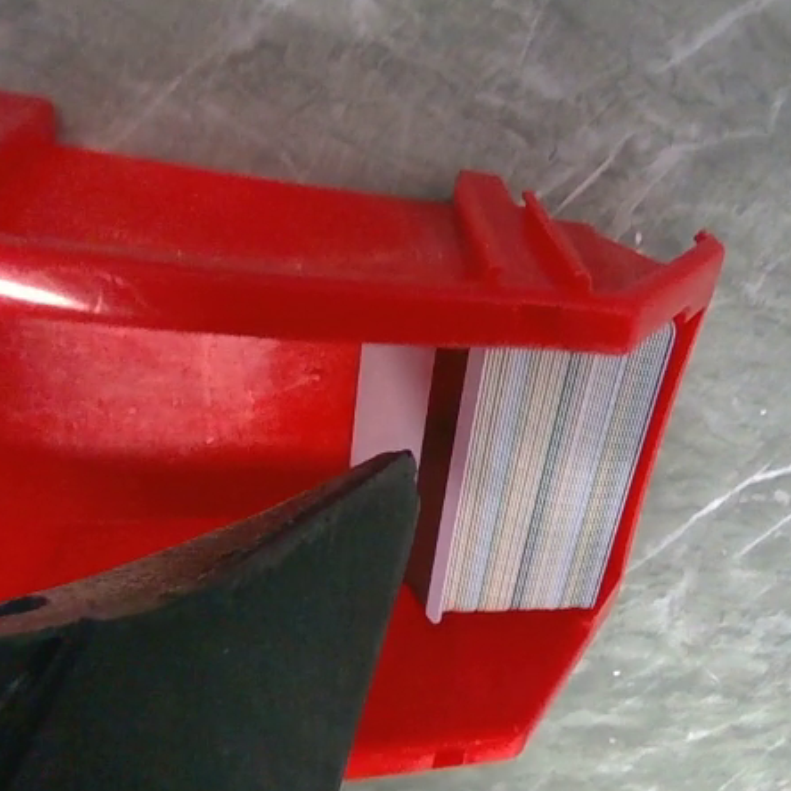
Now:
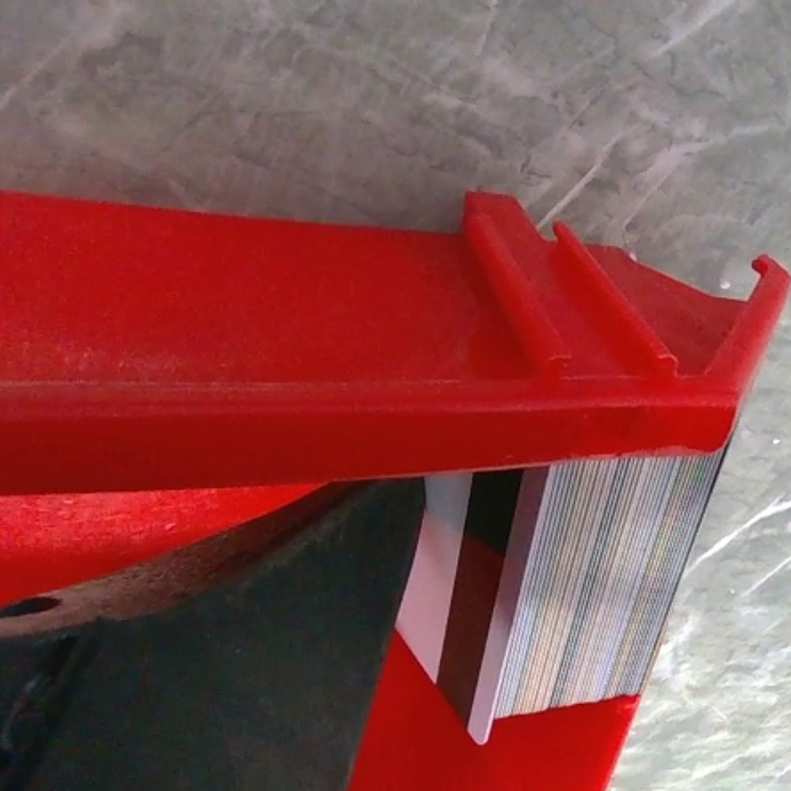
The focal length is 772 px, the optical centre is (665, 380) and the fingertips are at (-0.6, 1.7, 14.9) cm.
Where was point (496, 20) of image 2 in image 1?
[534, 39]
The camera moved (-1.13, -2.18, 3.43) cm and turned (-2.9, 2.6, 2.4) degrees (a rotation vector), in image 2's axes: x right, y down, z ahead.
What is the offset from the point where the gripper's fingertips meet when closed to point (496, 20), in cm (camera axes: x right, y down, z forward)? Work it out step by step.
Same point in image 1: (534, 39)
Lens distortion: small
Corrected for the turn = (534, 39) rotated by (2.9, -2.6, -2.4) degrees = (478, -5)
Shift in y = -5 - 20 = -25 px
Pixels from centre = -5 - 380 = -385 px
Depth = (focal length · move down - pixels from centre · move ahead) / shift = (772 · (-2.18) - (-385) · 3.43) / (-25) = (-1682.96 - (-1320.55)) / (-25) = -362.41 / (-25) = 14.5 cm
Right of the camera = (x - centre x) · depth / focal length = (496 - 665) · 14.5 / 772 = -3.2 cm
Down from the camera = (y - centre y) · depth / focal length = (20 - 380) · 14.5 / 772 = -6.8 cm
From the fingertips = (right, down, depth) - fingertips = (-3.2, -6.8, 14.5) - (-0.6, 1.7, 14.9) = (-2.6, -8.5, -0.4) cm
Would the fingertips close on that exact spot? no
